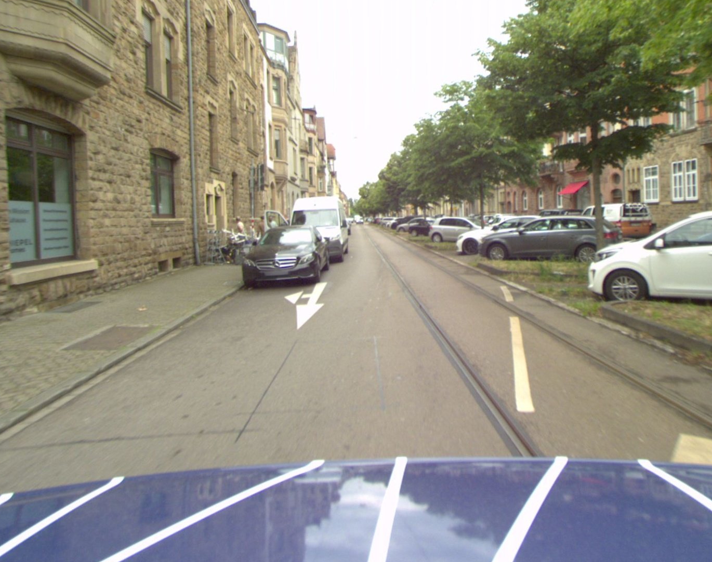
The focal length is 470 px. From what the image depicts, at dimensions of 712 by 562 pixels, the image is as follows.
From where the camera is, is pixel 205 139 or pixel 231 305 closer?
pixel 231 305

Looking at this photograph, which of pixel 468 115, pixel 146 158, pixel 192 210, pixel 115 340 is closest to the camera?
pixel 115 340

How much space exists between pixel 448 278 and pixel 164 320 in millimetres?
7154

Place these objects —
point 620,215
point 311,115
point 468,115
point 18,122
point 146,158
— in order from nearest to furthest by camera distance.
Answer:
point 18,122 < point 146,158 < point 468,115 < point 620,215 < point 311,115

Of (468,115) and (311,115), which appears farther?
(311,115)

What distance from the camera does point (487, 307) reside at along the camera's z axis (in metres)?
8.46

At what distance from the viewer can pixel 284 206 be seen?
1407 inches

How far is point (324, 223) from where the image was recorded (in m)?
18.9

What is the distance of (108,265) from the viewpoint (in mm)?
10709

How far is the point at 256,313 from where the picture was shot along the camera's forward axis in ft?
30.4

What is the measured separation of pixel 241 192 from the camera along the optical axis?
848 inches

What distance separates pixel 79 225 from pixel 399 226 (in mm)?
33857

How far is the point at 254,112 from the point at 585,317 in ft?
72.8

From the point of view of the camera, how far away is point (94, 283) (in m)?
10.2

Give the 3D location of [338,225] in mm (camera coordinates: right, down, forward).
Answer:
(-583, -2130, 17674)

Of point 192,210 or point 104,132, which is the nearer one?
point 104,132

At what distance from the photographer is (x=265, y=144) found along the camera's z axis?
28643 mm

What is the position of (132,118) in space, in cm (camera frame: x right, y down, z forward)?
(-538, -399, 1172)

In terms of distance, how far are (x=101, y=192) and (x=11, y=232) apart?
7.77 ft

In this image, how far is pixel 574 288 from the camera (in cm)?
960

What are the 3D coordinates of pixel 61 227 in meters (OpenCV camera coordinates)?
(-5.60, -1.09, 9.65)

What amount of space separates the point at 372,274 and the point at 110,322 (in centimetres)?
730

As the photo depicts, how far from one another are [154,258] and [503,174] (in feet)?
50.0
